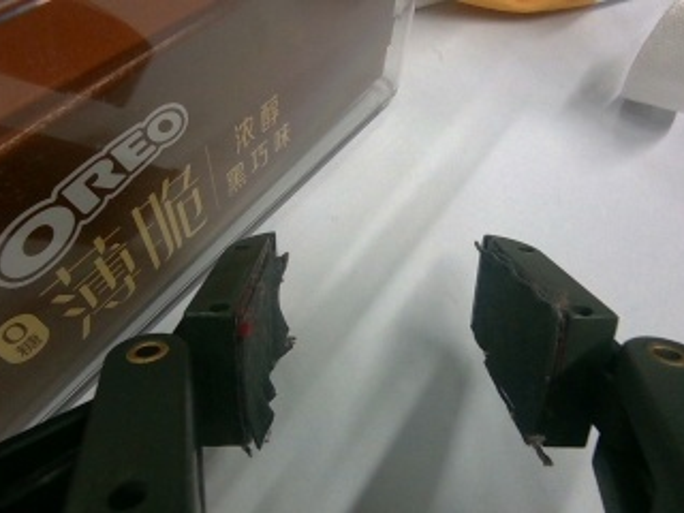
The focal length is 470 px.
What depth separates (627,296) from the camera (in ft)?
0.426

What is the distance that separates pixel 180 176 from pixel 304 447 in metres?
0.063

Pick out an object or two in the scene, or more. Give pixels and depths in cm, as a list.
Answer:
- Oreo box (97, 172): 7.4 cm

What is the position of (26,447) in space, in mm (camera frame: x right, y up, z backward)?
(-40, -24, -57)

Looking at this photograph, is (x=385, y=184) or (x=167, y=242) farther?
(x=385, y=184)

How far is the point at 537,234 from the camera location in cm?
13.9

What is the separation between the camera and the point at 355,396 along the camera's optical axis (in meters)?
0.108

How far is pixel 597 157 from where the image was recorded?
15.9 cm

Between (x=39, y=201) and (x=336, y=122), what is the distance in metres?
0.095

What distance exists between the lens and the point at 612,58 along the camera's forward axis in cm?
19.2

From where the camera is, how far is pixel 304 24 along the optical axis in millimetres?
103

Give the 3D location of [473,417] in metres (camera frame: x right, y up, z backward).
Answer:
(0.031, -0.038, -0.108)

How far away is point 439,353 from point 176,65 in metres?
0.086

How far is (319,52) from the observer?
4.49 inches

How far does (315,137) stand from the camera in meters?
0.138

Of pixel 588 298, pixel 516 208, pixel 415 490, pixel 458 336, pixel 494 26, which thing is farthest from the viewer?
pixel 494 26

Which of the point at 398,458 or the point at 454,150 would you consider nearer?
the point at 398,458
